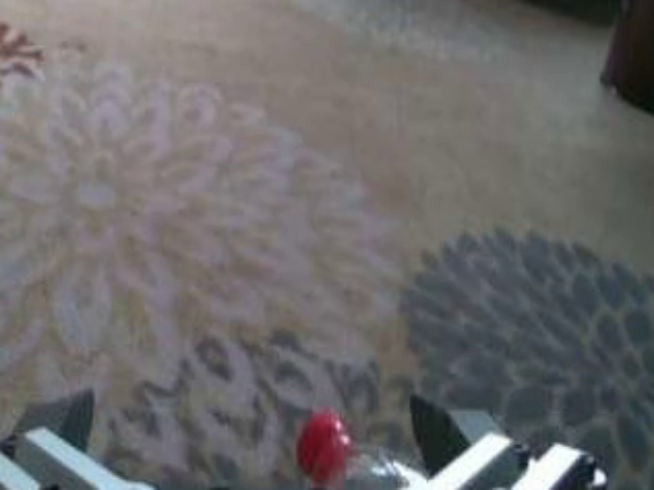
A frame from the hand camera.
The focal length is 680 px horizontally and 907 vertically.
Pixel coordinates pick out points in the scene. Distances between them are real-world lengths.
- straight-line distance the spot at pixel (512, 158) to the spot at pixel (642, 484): 0.426 metres.
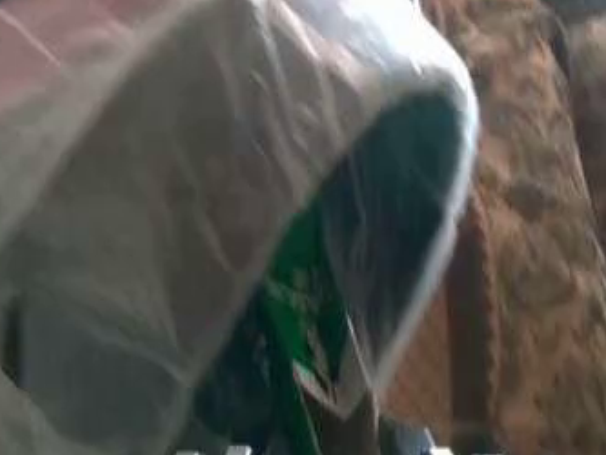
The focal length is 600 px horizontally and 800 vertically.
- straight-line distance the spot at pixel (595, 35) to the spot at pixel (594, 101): 0.086 metres.
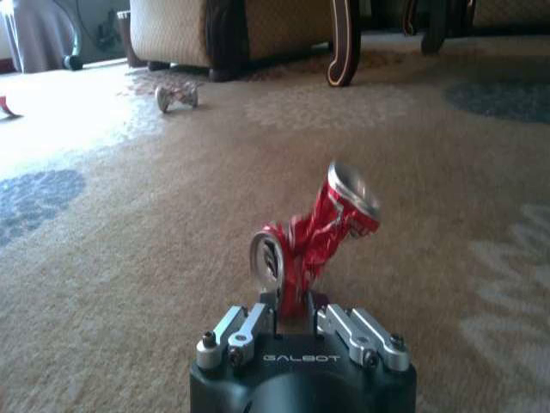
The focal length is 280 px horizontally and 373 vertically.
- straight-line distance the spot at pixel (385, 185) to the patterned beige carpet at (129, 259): 0.312 metres.
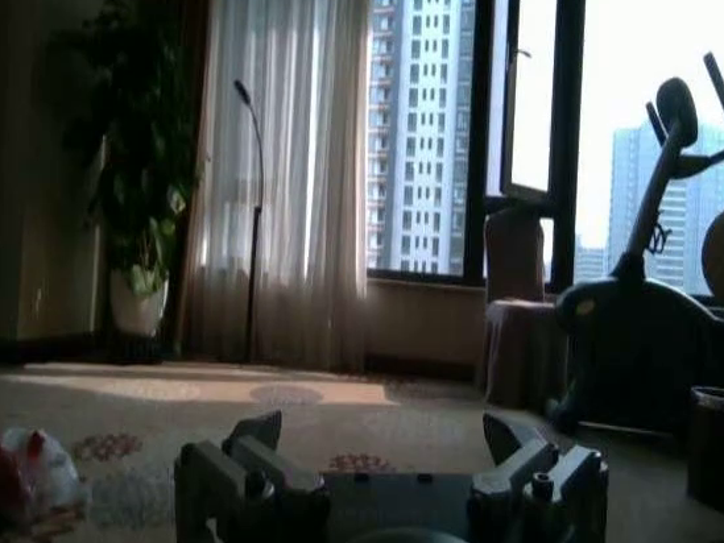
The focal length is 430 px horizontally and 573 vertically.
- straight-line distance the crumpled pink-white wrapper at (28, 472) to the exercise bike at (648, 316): 2.240 metres.
